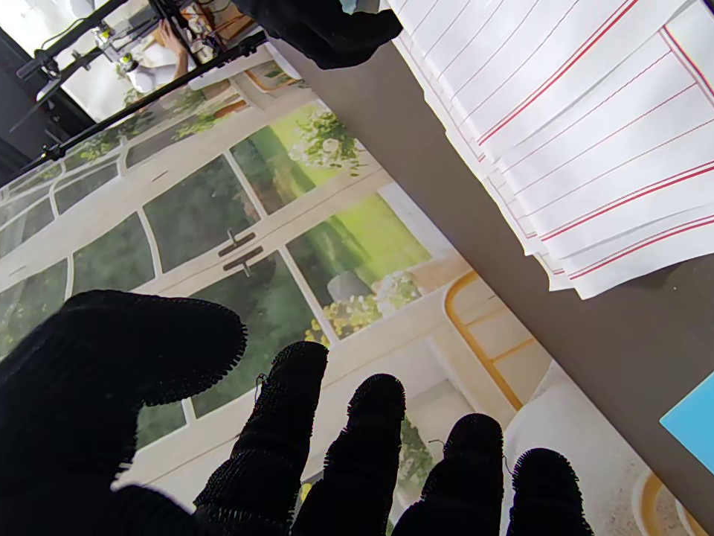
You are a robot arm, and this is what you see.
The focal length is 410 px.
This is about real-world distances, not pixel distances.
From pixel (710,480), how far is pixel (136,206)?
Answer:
about 0.892m
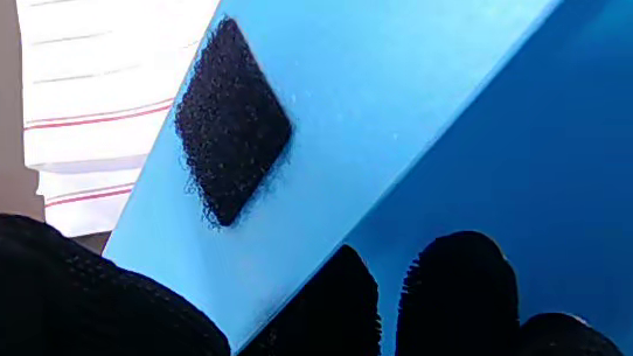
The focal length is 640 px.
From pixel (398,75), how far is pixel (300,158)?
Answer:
about 0.019m
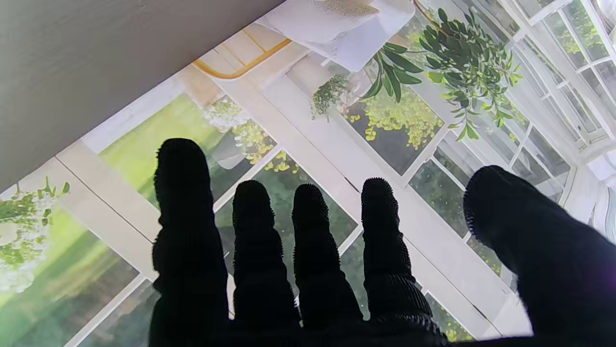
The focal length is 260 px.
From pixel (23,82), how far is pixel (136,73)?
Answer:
about 0.149m
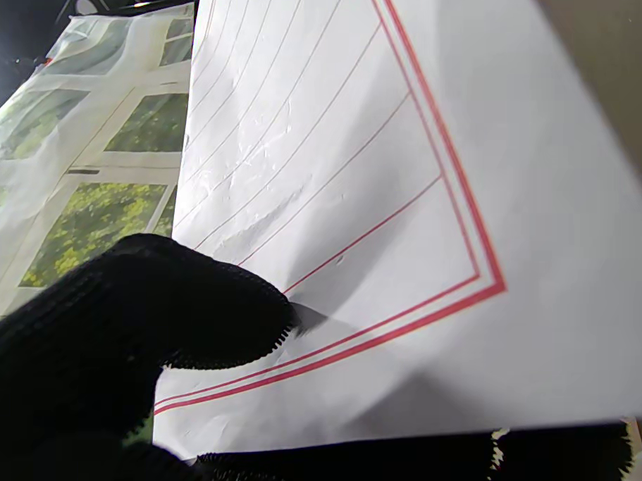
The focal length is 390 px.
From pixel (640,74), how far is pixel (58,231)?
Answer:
about 0.785m
